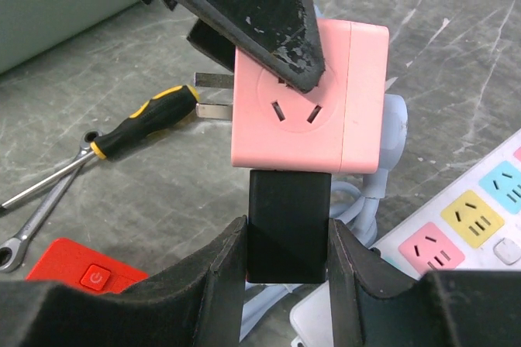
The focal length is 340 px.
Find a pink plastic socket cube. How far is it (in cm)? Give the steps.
Position in the image: (311, 132)
Edges: (234, 90), (383, 99)
Size in the image = sqrt((383 - 234)^2 + (99 - 90)^2) = 149 px
Actual size ≈ 5.7 cm
Distance = focal length * actual size / size in the image = 340 * 5.7 / 149 = 13.0 cm
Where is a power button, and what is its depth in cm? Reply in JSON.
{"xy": [94, 280], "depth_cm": 19.2}
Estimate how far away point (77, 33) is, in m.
0.381
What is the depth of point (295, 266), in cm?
14.0
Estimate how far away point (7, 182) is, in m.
0.299
